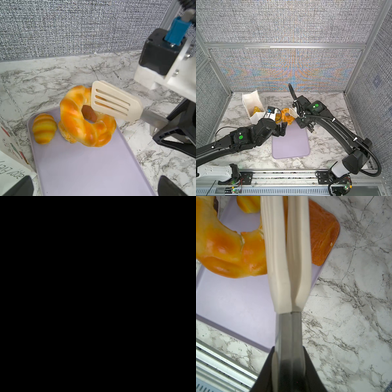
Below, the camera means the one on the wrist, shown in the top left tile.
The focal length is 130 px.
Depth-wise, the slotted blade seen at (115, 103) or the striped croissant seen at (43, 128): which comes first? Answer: slotted blade
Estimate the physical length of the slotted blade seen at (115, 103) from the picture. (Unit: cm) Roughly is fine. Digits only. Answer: 9
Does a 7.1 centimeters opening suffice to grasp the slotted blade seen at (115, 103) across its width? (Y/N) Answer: Y.
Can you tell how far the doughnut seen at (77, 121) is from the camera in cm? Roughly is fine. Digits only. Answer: 19
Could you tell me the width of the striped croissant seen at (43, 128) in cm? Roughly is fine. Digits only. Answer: 6
